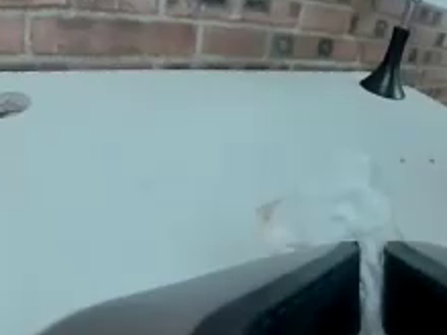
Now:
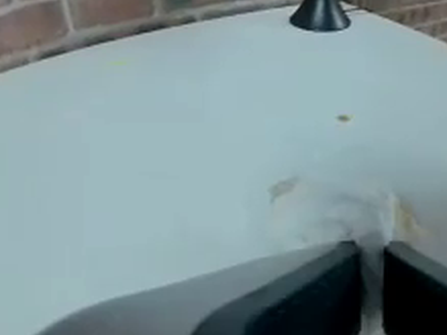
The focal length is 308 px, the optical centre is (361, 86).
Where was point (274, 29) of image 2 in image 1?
[348, 88]
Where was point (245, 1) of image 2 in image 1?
[325, 61]
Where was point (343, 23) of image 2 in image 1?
[400, 94]
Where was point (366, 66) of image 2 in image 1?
[427, 128]
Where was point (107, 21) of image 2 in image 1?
[227, 53]
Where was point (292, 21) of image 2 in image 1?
[363, 85]
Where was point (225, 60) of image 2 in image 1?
[332, 107]
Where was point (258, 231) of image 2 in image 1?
[412, 212]
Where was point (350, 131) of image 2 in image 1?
[436, 167]
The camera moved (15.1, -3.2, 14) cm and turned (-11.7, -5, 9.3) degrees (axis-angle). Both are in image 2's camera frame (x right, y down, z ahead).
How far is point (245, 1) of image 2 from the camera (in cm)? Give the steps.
Match in image 1: (325, 61)
Lens distortion: too large to triangulate
Depth ≈ 48.5 cm
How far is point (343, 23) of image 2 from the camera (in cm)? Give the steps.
Match in image 1: (400, 94)
Lens distortion: small
Corrected for the turn = (400, 94) rotated by (11.7, 5, -9.3) degrees = (424, 21)
Disparity in x = 424 - 343 = 81 px
Pixels from centre = 424 - 361 = 63 px
Depth = (focal length × move right - pixels from centre × move ahead) / disparity = (308 × 15.1 - 63 × 14) / 81 = (4650.8 - 882) / 81 = 3768.8 / 81 = 46.5 cm
